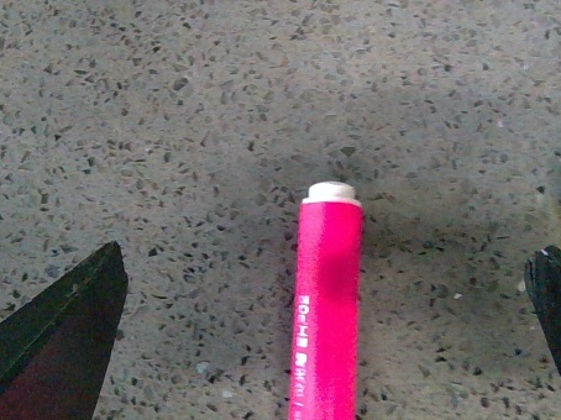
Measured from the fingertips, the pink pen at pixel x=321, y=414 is 4 centimeters away.
